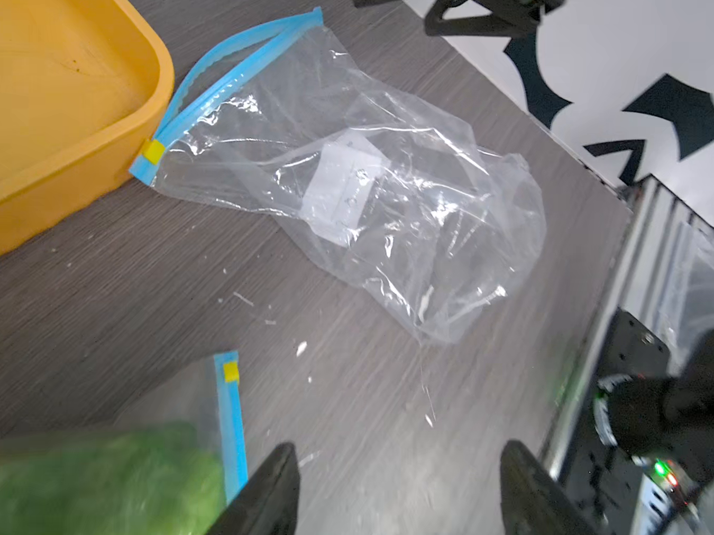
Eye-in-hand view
Distance and direction, both horizontal and vertical, from the gripper's aim to the bag @ [297, 140] (cm)? Leave out the unit. Positive means right and down. [-8.6, -3.6]
Distance and direction, both horizontal and vertical, from the gripper's aim to the blue zip strip @ [283, 30] (cm)? Leave out the unit. Positive means right and down. [-10.6, -12.0]
Distance and direction, both horizontal and vertical, from the gripper's aim to the yellow tray @ [26, 66] (cm)? Leave out the unit. Count right and down as positive. [-26.9, -9.1]
Along the gripper's axis, how far is the bag @ [297, 140] ahead of the jaws (cm)? Leave out the unit. 26.7
